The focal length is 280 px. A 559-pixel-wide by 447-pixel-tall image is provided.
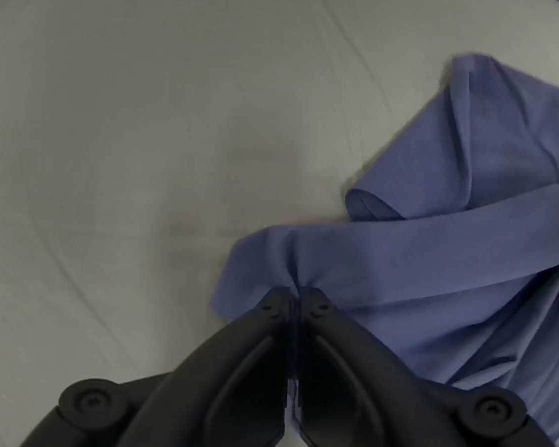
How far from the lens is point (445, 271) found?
0.12 m

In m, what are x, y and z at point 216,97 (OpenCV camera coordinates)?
(-0.042, -0.079, 0.166)

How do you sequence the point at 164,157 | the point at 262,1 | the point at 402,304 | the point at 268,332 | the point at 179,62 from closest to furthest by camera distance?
1. the point at 268,332
2. the point at 402,304
3. the point at 164,157
4. the point at 179,62
5. the point at 262,1

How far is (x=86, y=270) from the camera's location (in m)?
0.13

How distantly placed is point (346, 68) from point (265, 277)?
0.509 ft

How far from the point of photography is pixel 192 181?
0.15 metres

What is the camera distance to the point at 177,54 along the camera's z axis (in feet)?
0.58

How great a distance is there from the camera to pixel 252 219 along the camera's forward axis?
14.4 centimetres

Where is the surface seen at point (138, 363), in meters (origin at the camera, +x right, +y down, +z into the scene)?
(-0.069, 0.071, 0.120)

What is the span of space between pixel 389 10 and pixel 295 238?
0.25 metres

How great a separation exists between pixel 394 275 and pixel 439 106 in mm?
128

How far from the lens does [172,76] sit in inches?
6.69

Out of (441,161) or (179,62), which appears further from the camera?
(179,62)

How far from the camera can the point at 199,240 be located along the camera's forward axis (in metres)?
0.14

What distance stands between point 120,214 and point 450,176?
0.636 ft

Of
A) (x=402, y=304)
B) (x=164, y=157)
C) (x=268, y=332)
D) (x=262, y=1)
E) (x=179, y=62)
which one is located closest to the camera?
(x=268, y=332)

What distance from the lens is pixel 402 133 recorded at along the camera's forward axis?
0.16 metres

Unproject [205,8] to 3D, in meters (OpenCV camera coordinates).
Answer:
(-0.071, -0.190, 0.198)

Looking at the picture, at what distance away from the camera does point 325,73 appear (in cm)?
17.6

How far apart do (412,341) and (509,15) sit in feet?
1.61

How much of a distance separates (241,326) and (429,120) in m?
0.17

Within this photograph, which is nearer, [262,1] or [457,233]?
[457,233]
